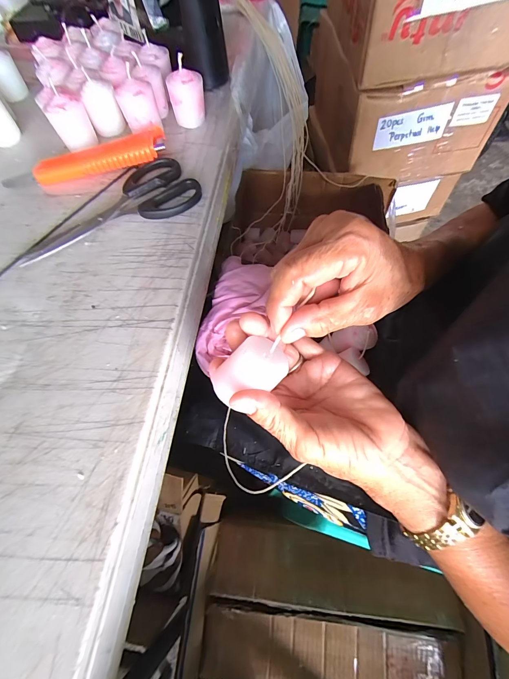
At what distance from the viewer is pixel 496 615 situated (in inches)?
7.68

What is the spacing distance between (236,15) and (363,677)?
1.102m

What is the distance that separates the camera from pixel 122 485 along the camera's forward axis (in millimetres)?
186

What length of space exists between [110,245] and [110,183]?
8.9cm

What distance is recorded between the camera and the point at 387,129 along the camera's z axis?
0.618m

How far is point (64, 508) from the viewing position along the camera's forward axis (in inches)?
7.14

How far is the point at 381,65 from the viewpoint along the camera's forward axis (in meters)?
0.523

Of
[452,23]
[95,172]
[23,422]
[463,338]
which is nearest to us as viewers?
[463,338]

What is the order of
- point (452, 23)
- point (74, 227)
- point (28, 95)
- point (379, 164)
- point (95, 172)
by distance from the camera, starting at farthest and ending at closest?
point (379, 164) → point (452, 23) → point (28, 95) → point (95, 172) → point (74, 227)

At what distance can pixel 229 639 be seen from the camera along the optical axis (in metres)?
0.517

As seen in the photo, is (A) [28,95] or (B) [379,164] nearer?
(A) [28,95]

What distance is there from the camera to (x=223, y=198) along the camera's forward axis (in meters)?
0.330

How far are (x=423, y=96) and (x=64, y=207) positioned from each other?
670 millimetres

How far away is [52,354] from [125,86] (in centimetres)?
28.2

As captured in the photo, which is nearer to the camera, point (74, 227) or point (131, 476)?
point (131, 476)

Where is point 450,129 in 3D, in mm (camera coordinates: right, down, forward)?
(416, -446, 638)

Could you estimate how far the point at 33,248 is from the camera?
27.4 cm

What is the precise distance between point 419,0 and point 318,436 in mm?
670

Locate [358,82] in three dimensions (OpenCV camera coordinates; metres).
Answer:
(0.190, -0.469, 0.548)

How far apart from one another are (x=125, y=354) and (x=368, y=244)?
0.597 feet

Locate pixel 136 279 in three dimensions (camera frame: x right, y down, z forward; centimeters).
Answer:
(-10.0, -5.1, 25.6)

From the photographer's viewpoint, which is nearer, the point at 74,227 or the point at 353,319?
the point at 353,319

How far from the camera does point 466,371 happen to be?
15.8 centimetres
